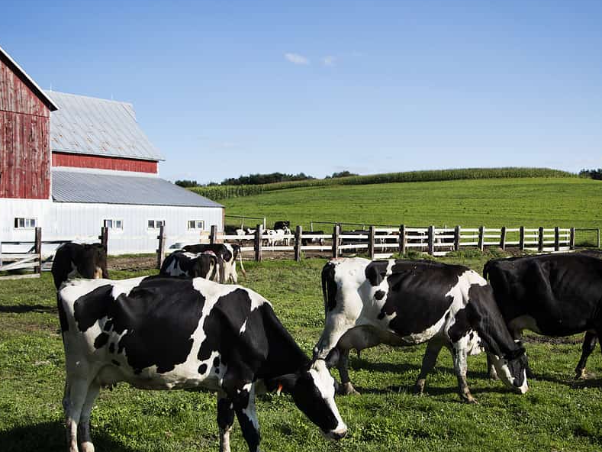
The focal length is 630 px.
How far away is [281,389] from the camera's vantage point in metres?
5.91

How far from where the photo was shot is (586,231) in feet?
150

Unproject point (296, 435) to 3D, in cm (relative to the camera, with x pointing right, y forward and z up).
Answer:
(-5, 673, -225)

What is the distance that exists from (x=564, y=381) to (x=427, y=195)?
65293mm

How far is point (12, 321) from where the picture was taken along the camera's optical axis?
13.4 metres

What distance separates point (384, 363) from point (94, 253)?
8.41m

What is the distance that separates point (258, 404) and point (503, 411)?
2.99 meters

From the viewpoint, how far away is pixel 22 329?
12.5 meters

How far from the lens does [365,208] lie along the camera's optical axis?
214ft

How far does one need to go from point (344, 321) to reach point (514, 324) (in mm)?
3162

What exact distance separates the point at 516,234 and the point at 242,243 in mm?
22083

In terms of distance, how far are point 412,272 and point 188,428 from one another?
11.4 feet

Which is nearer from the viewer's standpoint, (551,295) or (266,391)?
(266,391)

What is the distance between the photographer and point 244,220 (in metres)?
57.0

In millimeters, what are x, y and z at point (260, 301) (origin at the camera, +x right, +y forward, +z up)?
(-394, 6190, -737)

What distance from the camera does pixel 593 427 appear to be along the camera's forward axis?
6.89m

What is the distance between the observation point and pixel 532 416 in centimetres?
732

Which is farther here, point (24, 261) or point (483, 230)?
point (483, 230)

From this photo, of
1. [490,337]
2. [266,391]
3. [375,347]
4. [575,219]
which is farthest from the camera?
[575,219]

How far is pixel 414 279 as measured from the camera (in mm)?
8281

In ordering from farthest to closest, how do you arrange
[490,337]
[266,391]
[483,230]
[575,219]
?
[575,219] > [483,230] > [490,337] > [266,391]

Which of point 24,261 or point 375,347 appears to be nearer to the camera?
point 375,347

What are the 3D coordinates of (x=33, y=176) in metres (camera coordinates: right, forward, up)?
(-12.03, 29.06, 2.21)
